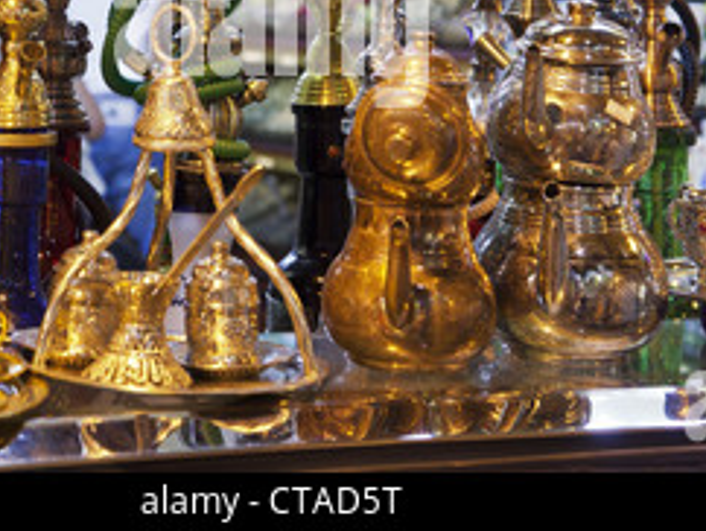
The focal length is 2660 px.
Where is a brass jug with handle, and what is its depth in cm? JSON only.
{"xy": [573, 194], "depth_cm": 219.9}
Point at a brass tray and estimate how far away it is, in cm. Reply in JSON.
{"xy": [202, 386], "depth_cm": 204.3}
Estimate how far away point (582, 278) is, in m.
2.17
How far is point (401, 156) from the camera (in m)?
2.12
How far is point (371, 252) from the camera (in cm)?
213.5
